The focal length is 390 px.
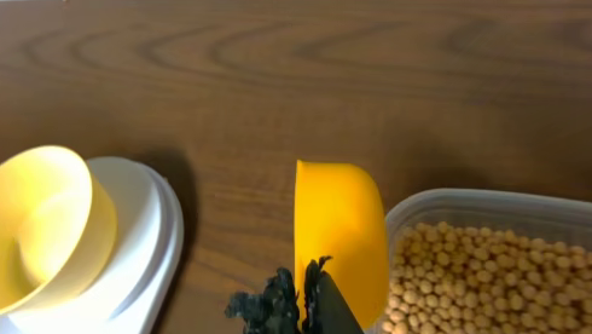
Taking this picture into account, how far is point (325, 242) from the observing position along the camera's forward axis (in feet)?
0.370

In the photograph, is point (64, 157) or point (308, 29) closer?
point (64, 157)

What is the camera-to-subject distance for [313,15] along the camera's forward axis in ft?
1.370

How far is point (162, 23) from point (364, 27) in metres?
0.245

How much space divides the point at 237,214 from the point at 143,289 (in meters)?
0.088

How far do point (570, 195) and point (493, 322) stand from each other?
13.0 centimetres

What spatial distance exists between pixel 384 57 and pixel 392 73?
2.1 cm

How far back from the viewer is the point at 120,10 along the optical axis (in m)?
0.507

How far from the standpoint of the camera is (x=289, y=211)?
31.0 cm

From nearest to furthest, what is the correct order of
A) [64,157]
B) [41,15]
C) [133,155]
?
1. [64,157]
2. [133,155]
3. [41,15]

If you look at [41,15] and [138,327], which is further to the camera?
[41,15]

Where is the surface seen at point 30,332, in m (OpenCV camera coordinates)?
(-0.186, 0.116, 0.270)

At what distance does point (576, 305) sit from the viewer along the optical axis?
0.196 meters

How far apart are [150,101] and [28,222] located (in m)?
0.163

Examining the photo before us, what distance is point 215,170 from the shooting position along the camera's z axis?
0.344 m

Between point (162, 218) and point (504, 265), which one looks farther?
point (162, 218)

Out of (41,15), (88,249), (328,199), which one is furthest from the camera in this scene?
(41,15)

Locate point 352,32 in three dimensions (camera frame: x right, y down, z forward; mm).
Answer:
(56, -135, 392)

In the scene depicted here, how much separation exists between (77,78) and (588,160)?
20.02 inches

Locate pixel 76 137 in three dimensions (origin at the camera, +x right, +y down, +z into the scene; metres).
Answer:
(-0.230, -0.031, 0.406)

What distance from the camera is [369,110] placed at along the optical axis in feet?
1.115

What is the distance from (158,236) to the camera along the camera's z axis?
0.281 metres

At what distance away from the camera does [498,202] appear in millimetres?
209
